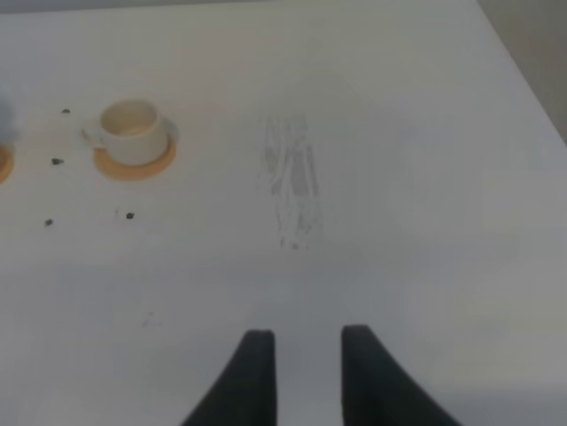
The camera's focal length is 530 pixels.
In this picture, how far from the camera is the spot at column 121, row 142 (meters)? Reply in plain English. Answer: Approximately 0.447 metres.
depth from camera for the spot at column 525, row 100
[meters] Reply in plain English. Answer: Its depth is about 0.534 metres.
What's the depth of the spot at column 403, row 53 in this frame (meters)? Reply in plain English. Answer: 0.590 metres.
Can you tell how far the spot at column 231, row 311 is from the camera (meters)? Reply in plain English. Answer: Looks like 0.387 metres.
